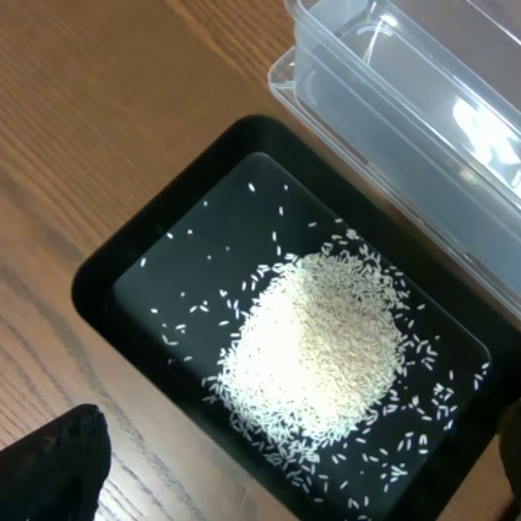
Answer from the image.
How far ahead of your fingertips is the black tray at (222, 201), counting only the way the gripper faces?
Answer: Still 0.269 m.
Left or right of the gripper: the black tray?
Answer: Confirmed: left.
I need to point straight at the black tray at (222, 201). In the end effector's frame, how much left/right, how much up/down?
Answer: Go 0.061 m to the left and 0.044 m down.
